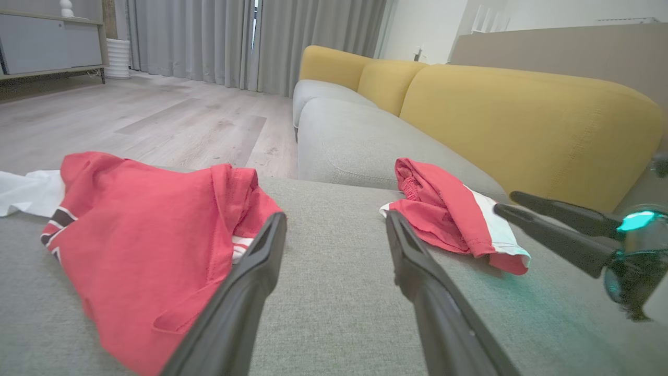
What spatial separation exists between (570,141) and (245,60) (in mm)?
3381

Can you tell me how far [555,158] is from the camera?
658mm

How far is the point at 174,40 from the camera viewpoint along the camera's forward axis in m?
2.892

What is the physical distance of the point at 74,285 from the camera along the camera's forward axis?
16.3 cm

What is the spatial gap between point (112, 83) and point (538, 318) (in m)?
3.198

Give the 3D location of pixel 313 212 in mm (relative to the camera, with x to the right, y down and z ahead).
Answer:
(-25, 16, 318)

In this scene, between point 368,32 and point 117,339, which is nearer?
point 117,339

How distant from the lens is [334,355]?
0.559 feet

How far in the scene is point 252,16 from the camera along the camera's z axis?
291.2 centimetres

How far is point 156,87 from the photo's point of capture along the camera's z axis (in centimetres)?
240.3

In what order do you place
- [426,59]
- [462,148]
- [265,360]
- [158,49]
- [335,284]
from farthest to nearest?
[158,49]
[426,59]
[462,148]
[335,284]
[265,360]

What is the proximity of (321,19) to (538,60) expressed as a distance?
8.914 feet

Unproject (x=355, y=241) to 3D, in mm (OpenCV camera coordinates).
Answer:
(23, 45, 278)

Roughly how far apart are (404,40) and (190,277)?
2.840m

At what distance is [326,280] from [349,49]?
3.590 metres

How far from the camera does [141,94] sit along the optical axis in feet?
6.749

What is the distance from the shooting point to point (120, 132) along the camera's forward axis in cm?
133.7

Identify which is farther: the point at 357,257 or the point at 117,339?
the point at 357,257

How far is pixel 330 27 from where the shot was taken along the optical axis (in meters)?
3.069

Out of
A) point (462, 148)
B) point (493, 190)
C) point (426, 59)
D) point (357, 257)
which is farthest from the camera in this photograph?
point (426, 59)

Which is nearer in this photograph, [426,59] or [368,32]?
[426,59]

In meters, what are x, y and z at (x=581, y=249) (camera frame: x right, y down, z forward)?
(0.175, 0.035, 0.174)

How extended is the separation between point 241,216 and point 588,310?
370mm
